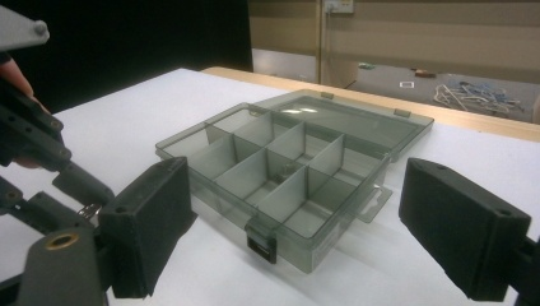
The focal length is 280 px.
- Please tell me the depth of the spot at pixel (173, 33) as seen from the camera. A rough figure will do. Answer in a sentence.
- The spot at pixel (173, 33) has a depth from the camera of 115 centimetres.
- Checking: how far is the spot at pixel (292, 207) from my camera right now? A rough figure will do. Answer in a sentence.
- The estimated depth of the spot at pixel (292, 207) from the camera is 24 centimetres.
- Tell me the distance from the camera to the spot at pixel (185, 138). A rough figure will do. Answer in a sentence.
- By my estimate, the spot at pixel (185, 138) is 30 centimetres from the camera.
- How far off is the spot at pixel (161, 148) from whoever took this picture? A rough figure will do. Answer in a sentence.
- Looking through the camera, the spot at pixel (161, 148) is about 28 centimetres away.
